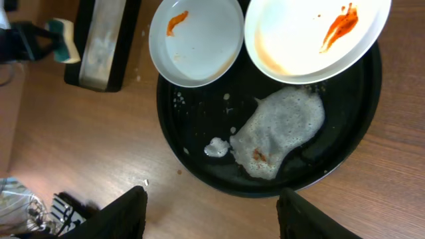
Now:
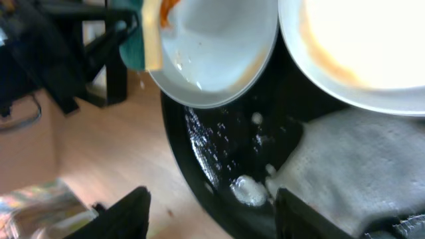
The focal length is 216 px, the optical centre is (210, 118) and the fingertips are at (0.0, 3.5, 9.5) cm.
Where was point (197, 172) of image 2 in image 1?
[179, 140]
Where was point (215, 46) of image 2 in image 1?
[203, 50]
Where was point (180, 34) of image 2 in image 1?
[180, 41]
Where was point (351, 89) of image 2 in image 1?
[281, 75]
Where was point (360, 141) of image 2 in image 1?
[285, 107]
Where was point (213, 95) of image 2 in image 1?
[197, 82]
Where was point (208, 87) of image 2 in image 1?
[195, 77]
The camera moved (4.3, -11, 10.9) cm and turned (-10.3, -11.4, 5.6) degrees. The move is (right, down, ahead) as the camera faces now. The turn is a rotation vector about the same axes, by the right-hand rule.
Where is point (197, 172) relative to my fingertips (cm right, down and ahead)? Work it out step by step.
Same point in image 1: (179, 140)
Lens distortion: small
With the camera's turn undone = (179, 140) rotated by (10.3, 11.4, -5.6) degrees = (223, 102)
Parallax in y = 102 - 172 = -70 px
Pixels from centre = 102 - 118 = -16 px
Depth = (focal length · move down - pixels from centre · move ahead) / parallax = (216 · (-11) - (-16) · 10.9) / (-70) = (-2376 - (-174.4)) / (-70) = -2201.6 / (-70) = 31.5 cm
Right of the camera = (x - centre x) · depth / focal length = (197 - 210) · 31.5 / 216 = -1.9 cm
Down from the camera = (y - centre y) · depth / focal length = (172 - 118) · 31.5 / 216 = 7.9 cm
Offset = (right, down, depth) - fingertips = (-1.9, 7.9, 31.5) - (0.0, 3.5, 9.5) = (-1.9, 4.4, 22.0) cm
Is that point where the fingertips would close? no
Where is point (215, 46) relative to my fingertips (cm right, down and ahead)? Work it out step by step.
Same point in image 1: (203, 50)
Lens distortion: small
With the camera's turn undone = (203, 50) rotated by (10.3, 11.4, -5.6) degrees = (238, 2)
Parallax in y = 2 - 46 = -44 px
Pixels from centre = 2 - 118 = -116 px
Depth = (focal length · move down - pixels from centre · move ahead) / parallax = (216 · (-11) - (-116) · 10.9) / (-44) = (-2376 - (-1264.4)) / (-44) = -1111.6 / (-44) = 25.3 cm
Right of the camera = (x - centre x) · depth / focal length = (215 - 210) · 25.3 / 216 = 0.6 cm
Down from the camera = (y - centre y) · depth / focal length = (46 - 118) · 25.3 / 216 = -8.4 cm
Offset = (right, down, depth) - fingertips = (0.6, -8.4, 25.3) - (0.0, 3.5, 9.5) = (0.6, -11.9, 15.8) cm
Is that point where the fingertips would close? no
